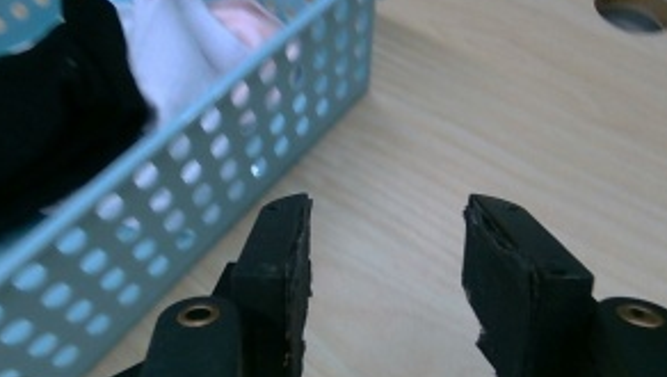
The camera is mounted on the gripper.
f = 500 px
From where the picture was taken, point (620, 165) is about 24 cm away.
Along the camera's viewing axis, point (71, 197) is 23 cm out.
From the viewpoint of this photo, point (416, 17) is 31 cm away.
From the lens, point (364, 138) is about 26 cm away.
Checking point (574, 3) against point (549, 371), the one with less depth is point (549, 371).
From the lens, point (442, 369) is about 19 cm away.
